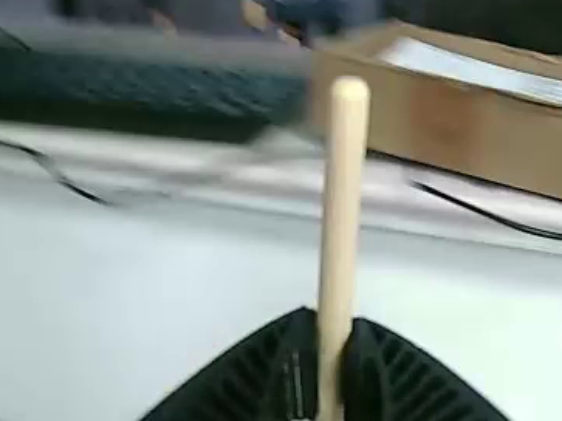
Which sits further from the lens, the brown cardboard box near (x=500, y=121) or the spot at (x=559, y=11)? Reply in plain English.
The farther one is the spot at (x=559, y=11).
please estimate depth for the spot at (x=551, y=8)
Reply in plain English.
About 741 mm.
Is it the case that the spot at (x=279, y=257) lies farther from the camera than the spot at (x=429, y=181)? True or false?
true
Can you tell me whether the spot at (x=253, y=390) or the spot at (x=507, y=366) is closer to the camera? Reply in plain English.
The spot at (x=253, y=390) is closer to the camera.
For this image, determine the depth of the spot at (x=8, y=158). Reply in plain English.
Roughly 451 mm from the viewpoint.
